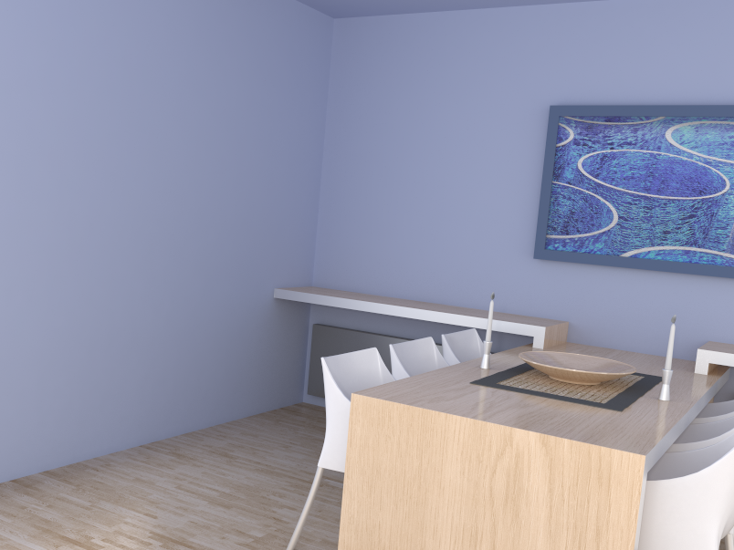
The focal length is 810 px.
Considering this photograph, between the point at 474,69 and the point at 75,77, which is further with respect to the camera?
the point at 474,69

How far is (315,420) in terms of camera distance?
208 inches

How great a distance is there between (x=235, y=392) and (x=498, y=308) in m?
1.73

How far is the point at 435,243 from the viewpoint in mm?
5271

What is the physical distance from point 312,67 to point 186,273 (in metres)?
1.77

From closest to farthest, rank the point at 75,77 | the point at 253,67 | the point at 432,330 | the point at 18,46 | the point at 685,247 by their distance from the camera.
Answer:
the point at 18,46
the point at 75,77
the point at 685,247
the point at 253,67
the point at 432,330

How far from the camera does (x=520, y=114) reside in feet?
16.4

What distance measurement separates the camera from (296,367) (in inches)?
223

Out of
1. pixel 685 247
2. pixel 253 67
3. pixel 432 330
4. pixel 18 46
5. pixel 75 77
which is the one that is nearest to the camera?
pixel 18 46

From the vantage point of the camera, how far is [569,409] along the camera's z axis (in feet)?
9.70

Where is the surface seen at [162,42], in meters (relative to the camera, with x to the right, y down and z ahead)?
(-1.07, -1.22, 4.22)

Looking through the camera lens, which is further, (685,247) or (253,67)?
(253,67)

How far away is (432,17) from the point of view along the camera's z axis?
207 inches

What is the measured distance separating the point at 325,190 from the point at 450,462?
3267 mm

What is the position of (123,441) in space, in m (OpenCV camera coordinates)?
(-1.31, 0.89, 4.27)

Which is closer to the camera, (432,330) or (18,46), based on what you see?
(18,46)

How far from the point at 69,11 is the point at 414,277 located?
105 inches

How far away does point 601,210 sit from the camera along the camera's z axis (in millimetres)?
4696

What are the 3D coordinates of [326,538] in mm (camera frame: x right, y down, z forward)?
(-170, 1104, 3352)

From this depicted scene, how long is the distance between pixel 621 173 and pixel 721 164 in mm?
510

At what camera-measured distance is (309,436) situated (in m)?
4.90

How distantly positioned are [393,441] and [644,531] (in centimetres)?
84

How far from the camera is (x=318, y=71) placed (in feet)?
18.1
